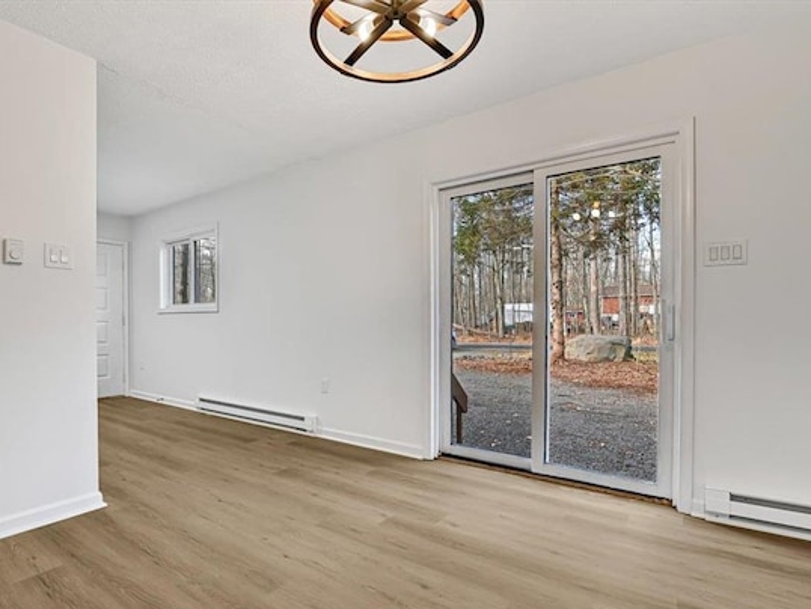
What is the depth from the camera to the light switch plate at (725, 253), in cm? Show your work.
Opposite edges: (703, 254), (747, 252)
Physical size across the line of sight ≈ 22.2 cm
Apparent size = √((747 - 703)² + (254 - 252)²) = 44 px
Focal length ≈ 470 px
Depth = focal length × physical size / apparent size = 470 × 22.2 / 44 = 237.1 cm
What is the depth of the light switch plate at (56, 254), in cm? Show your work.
Opposite edges: (43, 256), (71, 256)
Physical size across the line of sight ≈ 13.8 cm
Apparent size = 71 - 43 = 28 px
Depth = focal length × physical size / apparent size = 470 × 13.8 / 28 = 231.6 cm
